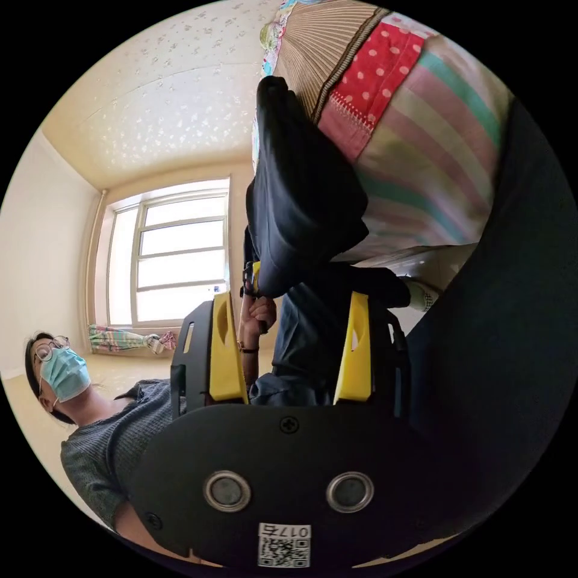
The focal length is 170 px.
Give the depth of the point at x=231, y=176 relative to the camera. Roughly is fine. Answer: 1.8 m
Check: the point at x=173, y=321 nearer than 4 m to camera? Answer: yes
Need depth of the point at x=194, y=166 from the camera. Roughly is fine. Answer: 1.6 m
